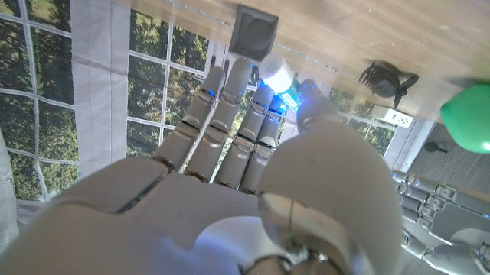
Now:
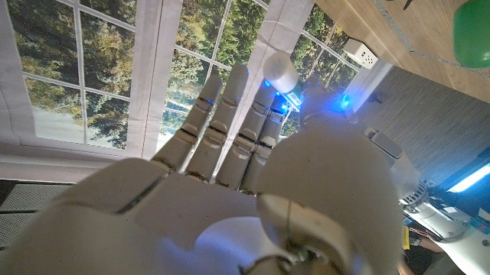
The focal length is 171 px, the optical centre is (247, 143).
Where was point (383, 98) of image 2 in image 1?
[447, 146]
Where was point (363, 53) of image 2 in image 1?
[393, 116]
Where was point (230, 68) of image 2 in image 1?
hidden
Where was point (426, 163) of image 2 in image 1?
out of view
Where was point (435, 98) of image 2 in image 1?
out of view
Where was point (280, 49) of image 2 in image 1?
hidden
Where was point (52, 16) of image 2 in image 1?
[148, 134]
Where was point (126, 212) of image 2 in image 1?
on the gripper
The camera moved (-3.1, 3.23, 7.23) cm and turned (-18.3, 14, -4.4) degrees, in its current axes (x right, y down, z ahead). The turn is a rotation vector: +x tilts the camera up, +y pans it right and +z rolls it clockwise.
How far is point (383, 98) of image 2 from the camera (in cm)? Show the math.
Match in image 1: (447, 146)
Lens distortion: small
With the camera's turn undone = (447, 146) rotated by (18.3, -14, 4.4) degrees = (374, 106)
Parallax in x = 374 − 383 = -9 px, too small to triangulate
Estimated depth ≈ 168.1 cm
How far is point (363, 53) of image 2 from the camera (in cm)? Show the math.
Match in image 1: (393, 116)
Lens distortion: small, but non-square pixels can throw off triangulation
Estimated depth ≈ 66.7 cm
